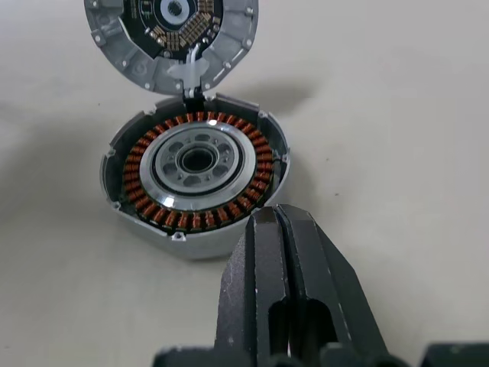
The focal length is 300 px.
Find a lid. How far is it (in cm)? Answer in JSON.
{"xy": [172, 46], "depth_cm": 17.3}
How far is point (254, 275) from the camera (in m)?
0.066
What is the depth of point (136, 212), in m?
0.144
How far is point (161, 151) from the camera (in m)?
0.160
